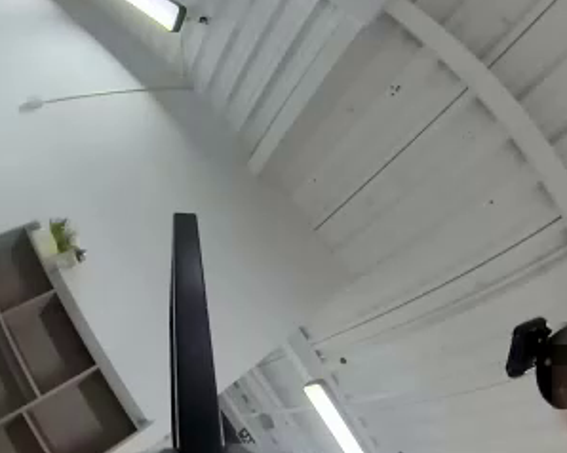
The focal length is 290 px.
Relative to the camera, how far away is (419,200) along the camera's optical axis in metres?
1.601

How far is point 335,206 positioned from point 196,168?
0.871 m

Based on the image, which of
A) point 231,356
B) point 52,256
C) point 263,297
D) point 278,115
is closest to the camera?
point 52,256

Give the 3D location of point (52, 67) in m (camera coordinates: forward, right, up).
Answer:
(1.715, -1.584, 1.369)

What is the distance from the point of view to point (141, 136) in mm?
1711

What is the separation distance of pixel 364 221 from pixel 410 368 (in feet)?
3.411

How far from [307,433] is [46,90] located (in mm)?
3904

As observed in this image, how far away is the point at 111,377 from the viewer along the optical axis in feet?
2.522

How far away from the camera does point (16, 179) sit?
39.41 inches

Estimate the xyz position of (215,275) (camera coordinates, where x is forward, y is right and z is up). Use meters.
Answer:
(1.362, -0.318, -0.228)

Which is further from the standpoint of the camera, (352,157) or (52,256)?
(352,157)

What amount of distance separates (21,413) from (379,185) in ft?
6.207

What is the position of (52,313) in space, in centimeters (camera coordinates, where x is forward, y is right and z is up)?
(76.9, -81.5, -27.6)

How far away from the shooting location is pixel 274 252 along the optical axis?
1738 mm

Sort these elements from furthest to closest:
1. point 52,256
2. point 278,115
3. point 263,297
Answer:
point 278,115 > point 263,297 > point 52,256

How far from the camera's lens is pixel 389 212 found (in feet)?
5.587

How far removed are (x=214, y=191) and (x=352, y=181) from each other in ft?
2.605

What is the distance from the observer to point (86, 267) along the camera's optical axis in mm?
970

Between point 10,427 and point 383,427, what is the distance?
2606 millimetres

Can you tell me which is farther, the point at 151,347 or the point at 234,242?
the point at 234,242

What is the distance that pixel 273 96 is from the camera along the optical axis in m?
1.765

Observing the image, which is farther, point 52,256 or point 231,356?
point 231,356

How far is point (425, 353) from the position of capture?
1.796 m
